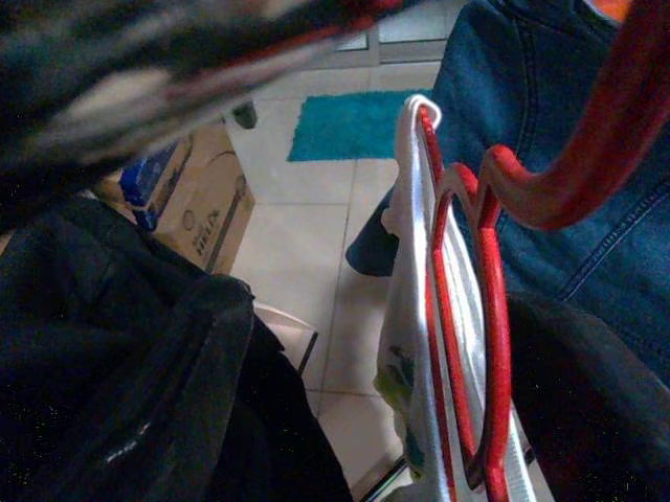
Input: If I'm looking through this camera, how far away is the point at <154, 214>? (Unit: centimetres)
Output: 87.6 centimeters.
Input: How far is the point at <351, 417> from the point at <152, 168>? (Unit: centimetres)
Output: 64.8 centimeters.
Input: please estimate depth for the point at <152, 168>
(Unit: centimetres)
Output: 82.7 centimeters.
Input: Check whether the distance from the camera to the point at <454, 74> exceeds 70 centimeters. (Y/N)
Output: N.
